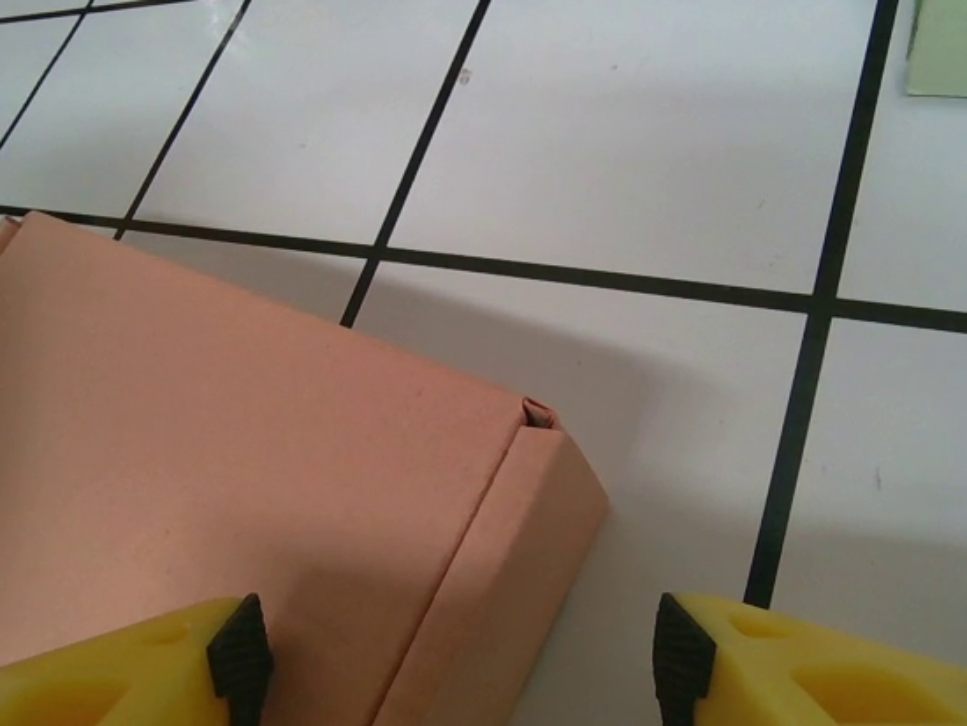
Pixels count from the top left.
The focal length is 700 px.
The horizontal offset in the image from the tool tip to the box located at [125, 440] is 5.9 cm left.
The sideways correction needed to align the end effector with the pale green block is 9.0 cm right.
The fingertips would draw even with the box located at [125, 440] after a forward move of 3.7 cm.
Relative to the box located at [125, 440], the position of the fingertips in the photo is lower.
